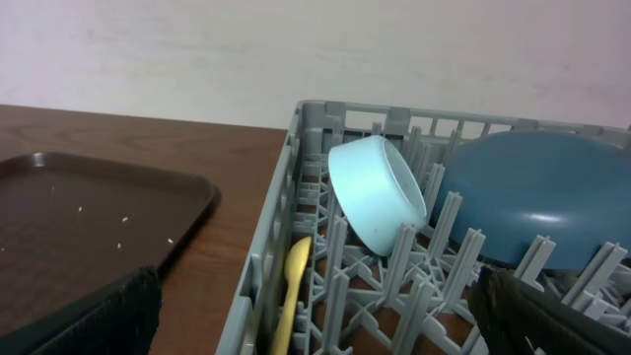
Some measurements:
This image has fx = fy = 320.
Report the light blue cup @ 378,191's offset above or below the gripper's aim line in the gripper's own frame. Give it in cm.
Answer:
4.8cm down
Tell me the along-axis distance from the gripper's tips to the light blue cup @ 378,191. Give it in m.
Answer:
0.160m
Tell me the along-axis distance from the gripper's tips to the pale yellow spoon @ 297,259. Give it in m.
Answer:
0.155m
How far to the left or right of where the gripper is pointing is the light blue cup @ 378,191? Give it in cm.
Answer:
5.2cm to the right
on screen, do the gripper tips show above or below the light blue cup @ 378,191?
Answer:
below
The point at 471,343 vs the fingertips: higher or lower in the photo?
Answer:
lower
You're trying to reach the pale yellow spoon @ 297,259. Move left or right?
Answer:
left
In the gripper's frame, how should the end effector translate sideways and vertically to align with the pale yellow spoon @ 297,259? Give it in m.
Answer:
0.014m to the left; 0.114m down
